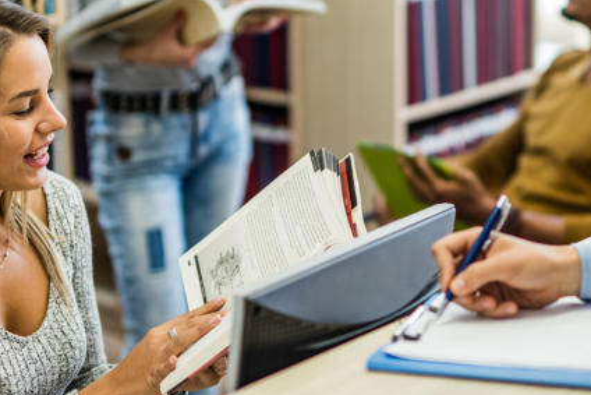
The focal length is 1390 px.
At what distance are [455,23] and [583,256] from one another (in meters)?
2.66

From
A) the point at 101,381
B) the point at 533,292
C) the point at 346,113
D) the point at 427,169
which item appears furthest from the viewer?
the point at 346,113

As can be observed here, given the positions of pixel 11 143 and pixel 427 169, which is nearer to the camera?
pixel 11 143

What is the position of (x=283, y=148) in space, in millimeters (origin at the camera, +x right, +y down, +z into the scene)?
(-35, -146, 4167)

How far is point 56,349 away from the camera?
5.98ft

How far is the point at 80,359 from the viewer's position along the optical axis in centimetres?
187

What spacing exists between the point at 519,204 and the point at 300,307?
1.67 metres

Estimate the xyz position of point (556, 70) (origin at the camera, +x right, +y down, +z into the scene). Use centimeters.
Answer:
(57, -28, 300)

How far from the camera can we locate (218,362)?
1600 millimetres

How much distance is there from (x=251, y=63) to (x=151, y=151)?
1103 millimetres

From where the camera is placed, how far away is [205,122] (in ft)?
10.5

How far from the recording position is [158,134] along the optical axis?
3134 millimetres

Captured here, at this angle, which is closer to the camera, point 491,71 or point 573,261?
point 573,261

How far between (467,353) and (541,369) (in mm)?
76

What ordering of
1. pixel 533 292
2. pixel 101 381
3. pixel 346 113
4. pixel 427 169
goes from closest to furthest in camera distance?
pixel 533 292 → pixel 101 381 → pixel 427 169 → pixel 346 113

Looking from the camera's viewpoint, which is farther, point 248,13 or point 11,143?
point 248,13

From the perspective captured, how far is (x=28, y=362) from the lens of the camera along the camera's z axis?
1768mm

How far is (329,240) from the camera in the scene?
4.84 ft

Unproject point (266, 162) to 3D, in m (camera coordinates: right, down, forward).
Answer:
(-0.09, -0.11, 4.20)

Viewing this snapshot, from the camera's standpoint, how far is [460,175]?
2.72 meters

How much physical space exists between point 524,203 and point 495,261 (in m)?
1.52

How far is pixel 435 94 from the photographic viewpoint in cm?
401

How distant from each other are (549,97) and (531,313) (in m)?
1.62
